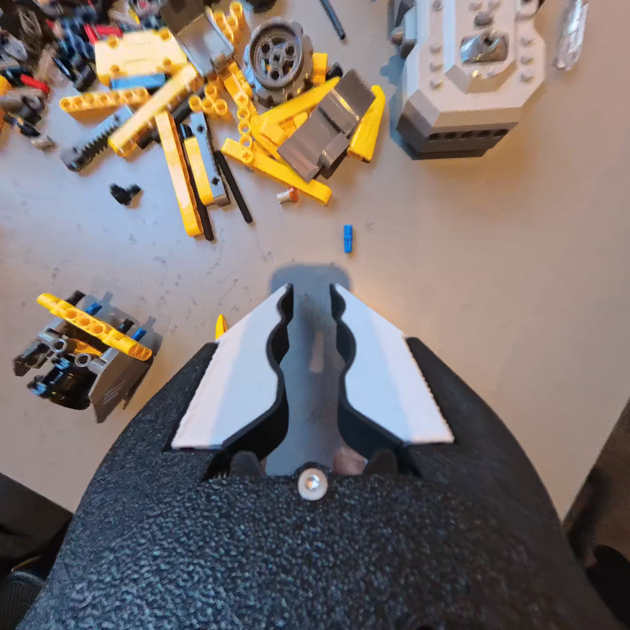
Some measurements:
Give the depth of the point at (289, 207) relative to the camera. Use inches. Use a full sentence.
Answer:
The point at (289, 207) sits 6.4 in from the camera.
For this image, is the point at (143, 264) less than 20 in away from the camera?
Answer:
yes
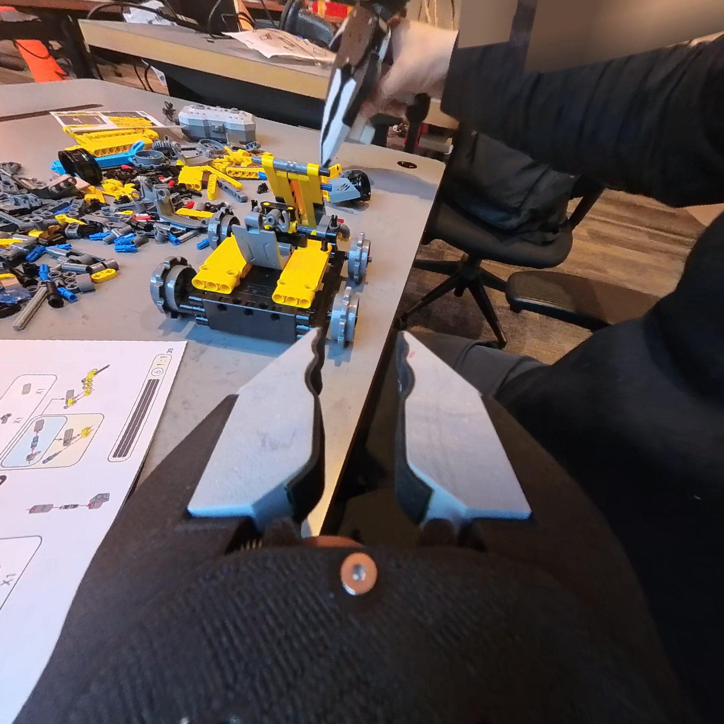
Give the depth of the point at (166, 445) relative to the camera. Use inches. Use a full sentence.
Answer:
The point at (166, 445) sits 6.0 in from the camera.
For this image, is the point at (427, 341) less than 30 in away from the camera?
Answer:
yes
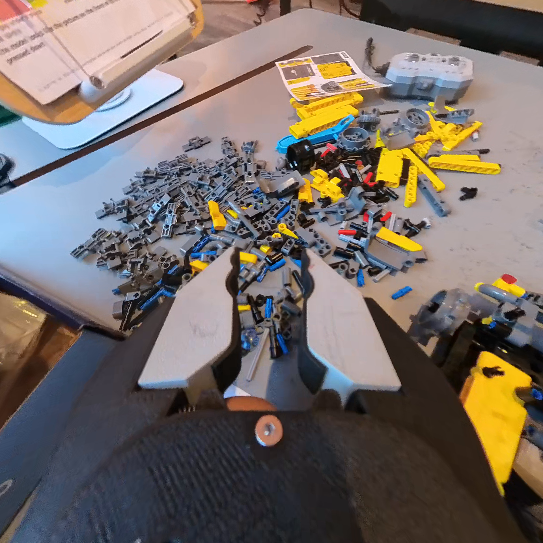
Give the depth of the point at (41, 146) relative to the camera. Use inches. Use a full sentence.
Answer:
The point at (41, 146) sits 12.9 in from the camera.
For this image, is the point at (469, 359) less than 3 in away from the camera?
Answer:
no
